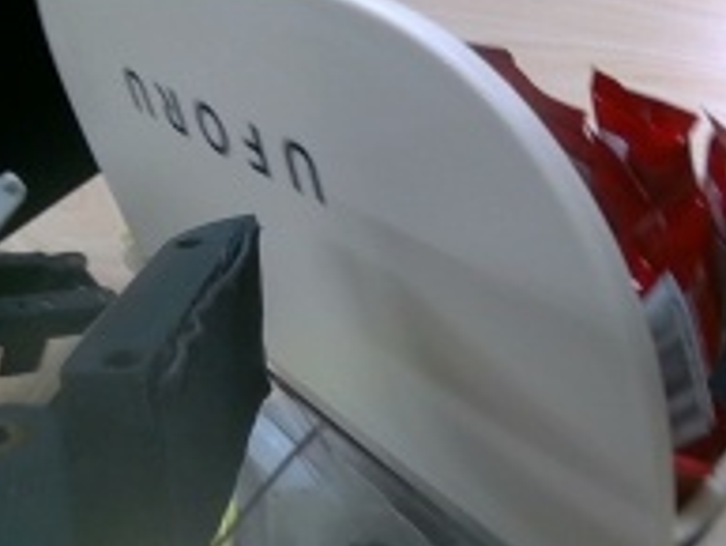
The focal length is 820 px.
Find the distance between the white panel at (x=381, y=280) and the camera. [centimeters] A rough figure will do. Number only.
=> 10
